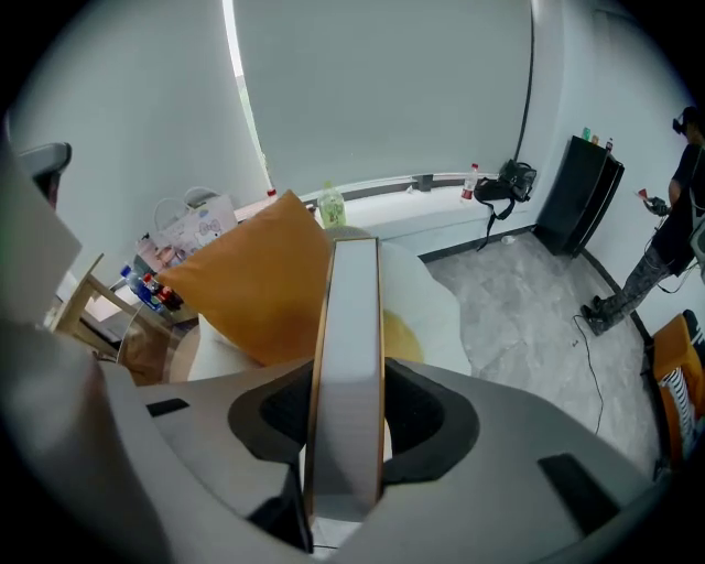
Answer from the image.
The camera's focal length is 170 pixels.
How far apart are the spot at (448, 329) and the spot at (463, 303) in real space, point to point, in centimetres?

My estimate is 37.9 cm.

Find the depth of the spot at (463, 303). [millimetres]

About 814 mm from the camera.

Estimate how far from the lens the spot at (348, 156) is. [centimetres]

Around 65.1 cm.

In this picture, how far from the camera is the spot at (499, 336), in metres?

Roughly 0.670 m.

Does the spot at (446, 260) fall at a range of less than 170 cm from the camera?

Yes.

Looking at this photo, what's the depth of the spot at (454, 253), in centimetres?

Close to 104.0 cm.

